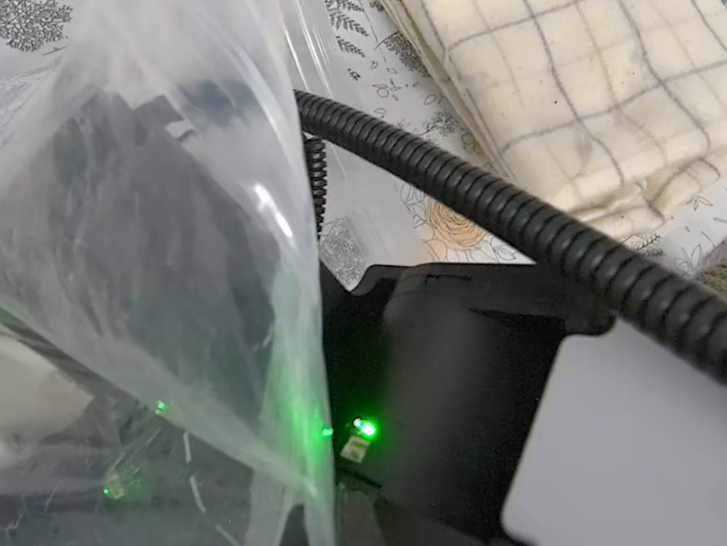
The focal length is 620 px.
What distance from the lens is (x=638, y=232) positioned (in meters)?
0.398

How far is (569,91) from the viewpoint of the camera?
1.254 ft

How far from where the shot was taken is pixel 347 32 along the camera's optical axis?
41.3cm

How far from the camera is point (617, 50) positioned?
1.286 ft

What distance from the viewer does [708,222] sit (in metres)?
0.416

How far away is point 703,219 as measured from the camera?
416 mm

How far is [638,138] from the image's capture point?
0.374 meters

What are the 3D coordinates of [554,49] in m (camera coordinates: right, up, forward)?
(0.119, 0.133, 0.384)

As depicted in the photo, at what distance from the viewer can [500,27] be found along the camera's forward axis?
0.380m

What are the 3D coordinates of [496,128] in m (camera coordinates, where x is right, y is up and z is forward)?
(0.078, 0.082, 0.367)

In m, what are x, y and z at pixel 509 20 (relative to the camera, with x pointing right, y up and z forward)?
(0.092, 0.151, 0.382)

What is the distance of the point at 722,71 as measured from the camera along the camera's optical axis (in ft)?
1.342
